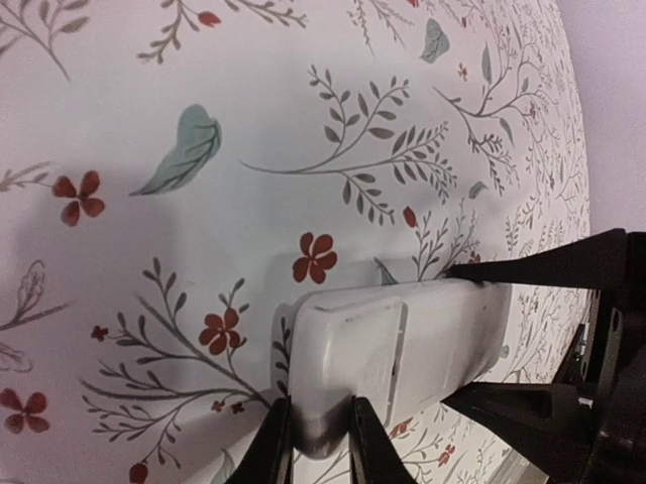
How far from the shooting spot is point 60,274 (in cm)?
6.2

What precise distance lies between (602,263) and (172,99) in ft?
0.470

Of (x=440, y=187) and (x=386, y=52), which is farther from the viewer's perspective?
(x=440, y=187)

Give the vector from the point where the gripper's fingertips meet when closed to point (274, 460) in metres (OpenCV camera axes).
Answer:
(-0.010, -0.004, -0.029)

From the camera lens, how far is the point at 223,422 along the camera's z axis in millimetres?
88

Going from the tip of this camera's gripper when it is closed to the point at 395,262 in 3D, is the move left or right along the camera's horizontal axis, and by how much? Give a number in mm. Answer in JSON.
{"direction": "right", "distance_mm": 28}

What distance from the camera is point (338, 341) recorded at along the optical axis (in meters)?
0.085

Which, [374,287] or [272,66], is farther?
[374,287]

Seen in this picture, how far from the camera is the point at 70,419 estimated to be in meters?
0.061

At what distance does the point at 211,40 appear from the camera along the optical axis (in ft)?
0.261

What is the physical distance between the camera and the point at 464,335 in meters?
0.133

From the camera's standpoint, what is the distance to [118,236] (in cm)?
7.0

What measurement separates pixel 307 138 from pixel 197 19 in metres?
0.048

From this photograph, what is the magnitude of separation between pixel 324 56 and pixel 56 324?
0.357 ft

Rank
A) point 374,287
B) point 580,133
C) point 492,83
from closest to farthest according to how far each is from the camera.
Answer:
1. point 374,287
2. point 492,83
3. point 580,133

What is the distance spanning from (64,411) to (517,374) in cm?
30.1

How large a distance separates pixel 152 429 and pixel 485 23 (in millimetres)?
268

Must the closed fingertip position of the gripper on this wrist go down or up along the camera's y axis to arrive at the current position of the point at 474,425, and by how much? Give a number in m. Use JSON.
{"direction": "down", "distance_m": 0.078}

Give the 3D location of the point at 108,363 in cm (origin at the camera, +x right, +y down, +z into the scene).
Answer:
(-5.1, 3.1, 6.9)

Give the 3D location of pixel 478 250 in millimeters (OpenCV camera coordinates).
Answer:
(85, 8, 172)

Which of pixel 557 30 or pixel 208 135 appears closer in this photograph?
pixel 208 135

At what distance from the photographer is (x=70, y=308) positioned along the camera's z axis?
0.063m

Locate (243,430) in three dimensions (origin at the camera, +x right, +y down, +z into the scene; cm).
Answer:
(-2.3, 5.9, 9.2)

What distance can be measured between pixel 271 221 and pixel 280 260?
0.012 metres

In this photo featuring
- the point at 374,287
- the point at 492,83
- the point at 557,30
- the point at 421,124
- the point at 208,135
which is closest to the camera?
the point at 208,135

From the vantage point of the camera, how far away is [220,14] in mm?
80

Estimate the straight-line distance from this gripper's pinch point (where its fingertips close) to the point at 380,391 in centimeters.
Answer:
2.1
